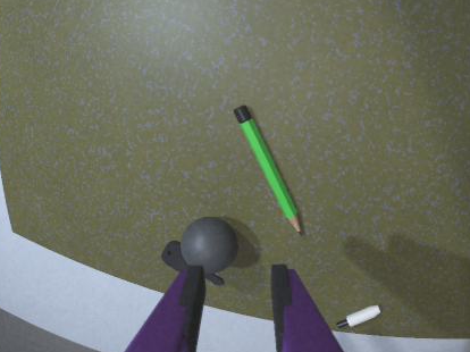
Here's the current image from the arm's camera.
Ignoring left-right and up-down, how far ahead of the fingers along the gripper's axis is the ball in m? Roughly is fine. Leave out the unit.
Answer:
0.08
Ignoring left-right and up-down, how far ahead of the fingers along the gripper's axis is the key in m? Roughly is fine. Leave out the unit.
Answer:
0.12
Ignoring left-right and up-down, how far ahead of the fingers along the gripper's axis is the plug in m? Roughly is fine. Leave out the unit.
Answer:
0.08
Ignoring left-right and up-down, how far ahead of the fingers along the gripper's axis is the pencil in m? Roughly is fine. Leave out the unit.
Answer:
0.10
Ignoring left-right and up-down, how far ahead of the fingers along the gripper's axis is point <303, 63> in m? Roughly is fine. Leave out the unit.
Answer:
0.10
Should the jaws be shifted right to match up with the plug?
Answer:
Yep.
